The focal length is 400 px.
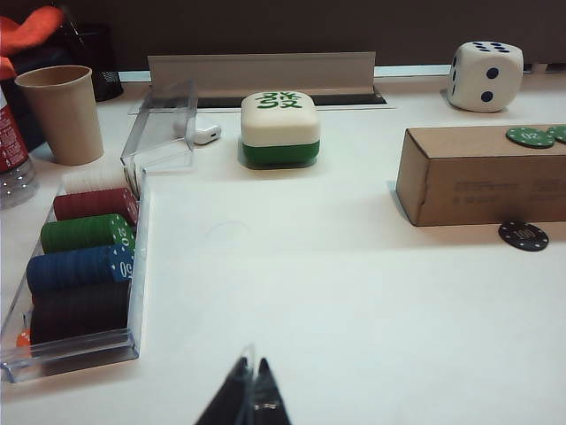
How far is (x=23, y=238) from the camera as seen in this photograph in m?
0.346

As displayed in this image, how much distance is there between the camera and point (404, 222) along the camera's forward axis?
14.26 inches

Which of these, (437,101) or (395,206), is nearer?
(395,206)

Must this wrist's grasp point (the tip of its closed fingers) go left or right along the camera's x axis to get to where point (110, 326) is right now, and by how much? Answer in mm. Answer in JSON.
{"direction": "left", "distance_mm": 97}

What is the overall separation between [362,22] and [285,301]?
0.543 metres

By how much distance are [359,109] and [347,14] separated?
17.7 cm

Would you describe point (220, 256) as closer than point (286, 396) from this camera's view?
No

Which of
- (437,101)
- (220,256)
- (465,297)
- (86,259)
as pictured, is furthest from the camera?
(437,101)

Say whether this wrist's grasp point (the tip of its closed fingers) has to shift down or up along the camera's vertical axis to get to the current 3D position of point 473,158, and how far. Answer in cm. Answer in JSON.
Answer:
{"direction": "up", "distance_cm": 8.2}

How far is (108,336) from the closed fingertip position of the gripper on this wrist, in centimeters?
17.1

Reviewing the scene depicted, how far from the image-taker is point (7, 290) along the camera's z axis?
297 millimetres

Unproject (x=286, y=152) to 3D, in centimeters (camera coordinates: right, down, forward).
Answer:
(-0.5, -6.6, 43.2)

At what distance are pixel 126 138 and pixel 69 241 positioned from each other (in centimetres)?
25.9

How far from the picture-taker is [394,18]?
2.156 feet

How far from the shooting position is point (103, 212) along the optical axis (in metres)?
0.322

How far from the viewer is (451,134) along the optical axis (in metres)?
0.360

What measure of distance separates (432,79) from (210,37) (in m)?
0.388

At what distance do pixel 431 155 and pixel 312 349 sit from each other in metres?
0.181

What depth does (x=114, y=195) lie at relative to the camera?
1.072ft

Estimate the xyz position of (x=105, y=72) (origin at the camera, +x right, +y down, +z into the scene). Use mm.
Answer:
(-284, -218, 621)

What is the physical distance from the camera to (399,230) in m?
0.352

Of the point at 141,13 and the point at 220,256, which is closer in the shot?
the point at 220,256

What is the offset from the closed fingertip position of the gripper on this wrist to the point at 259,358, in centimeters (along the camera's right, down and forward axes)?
(-1.0, 5.1, 15.3)

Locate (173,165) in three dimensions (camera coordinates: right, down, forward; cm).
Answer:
(-13.1, -5.5, 45.2)

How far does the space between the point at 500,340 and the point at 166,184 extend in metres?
0.329

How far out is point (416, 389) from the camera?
23.1 cm

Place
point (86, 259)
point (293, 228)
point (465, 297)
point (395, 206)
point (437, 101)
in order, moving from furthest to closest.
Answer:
1. point (437, 101)
2. point (395, 206)
3. point (293, 228)
4. point (465, 297)
5. point (86, 259)
